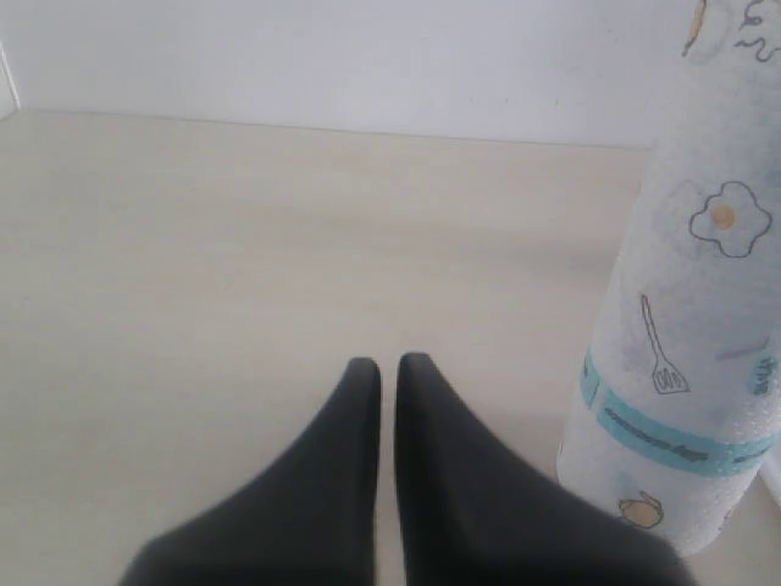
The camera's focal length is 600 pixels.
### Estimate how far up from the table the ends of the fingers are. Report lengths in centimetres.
17.1cm

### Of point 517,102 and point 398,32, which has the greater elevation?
point 398,32

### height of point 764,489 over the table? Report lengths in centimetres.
0.0cm

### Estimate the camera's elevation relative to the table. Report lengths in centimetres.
26.5cm

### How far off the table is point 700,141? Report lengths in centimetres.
19.0cm

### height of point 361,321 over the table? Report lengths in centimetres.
0.0cm

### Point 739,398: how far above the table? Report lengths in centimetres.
10.5cm

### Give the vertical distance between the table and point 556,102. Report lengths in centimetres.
4.8cm

